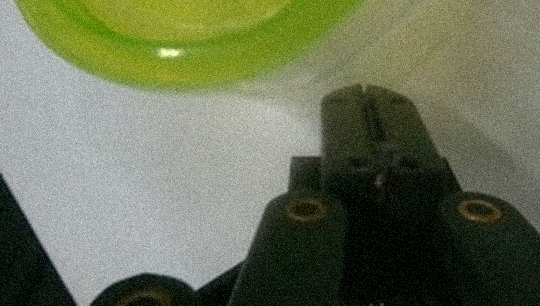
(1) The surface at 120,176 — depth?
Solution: 156 millimeters
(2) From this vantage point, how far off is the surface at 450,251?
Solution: 66 millimeters
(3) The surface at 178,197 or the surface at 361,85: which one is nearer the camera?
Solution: the surface at 361,85
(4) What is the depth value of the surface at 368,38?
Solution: 121 millimeters
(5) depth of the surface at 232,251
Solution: 132 millimeters
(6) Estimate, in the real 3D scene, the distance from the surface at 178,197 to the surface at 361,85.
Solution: 61 millimeters
